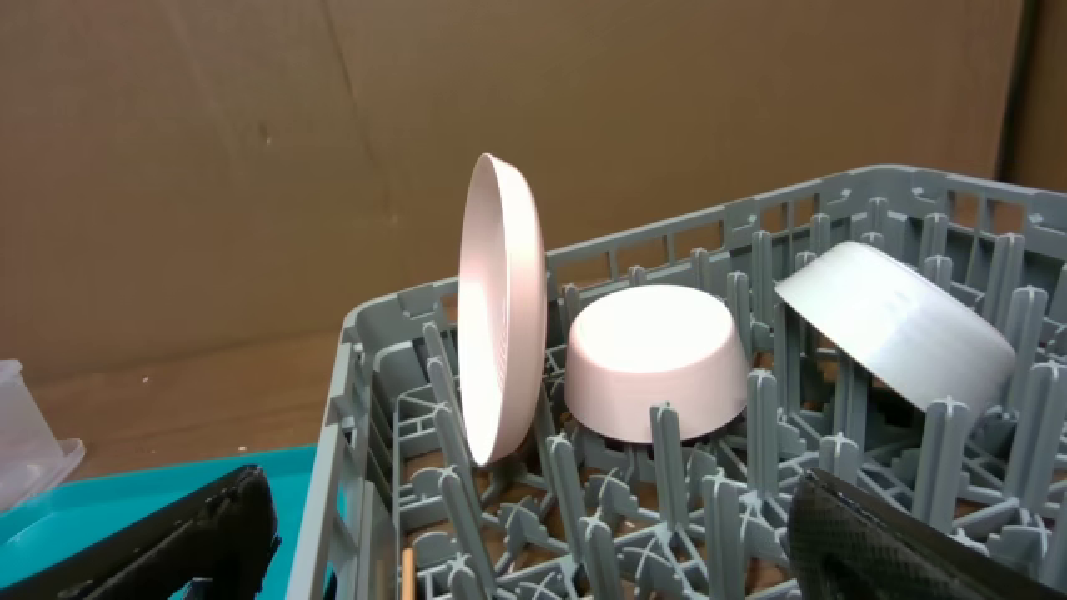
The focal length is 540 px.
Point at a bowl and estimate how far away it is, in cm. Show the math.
Position in the image: (654, 342)
Endpoints: (567, 364), (747, 364)
Span in the image = 747 - 567 = 180 px
Physical span ≈ 10.3 cm
Distance = focal length * physical span / span in the image = 540 * 10.3 / 180 = 30.9 cm
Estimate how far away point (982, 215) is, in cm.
39.8
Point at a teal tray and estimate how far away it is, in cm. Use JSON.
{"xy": [87, 509], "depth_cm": 41.9}
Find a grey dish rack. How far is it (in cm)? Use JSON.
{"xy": [364, 510], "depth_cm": 28.1}
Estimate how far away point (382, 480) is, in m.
0.337
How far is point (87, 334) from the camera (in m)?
0.645
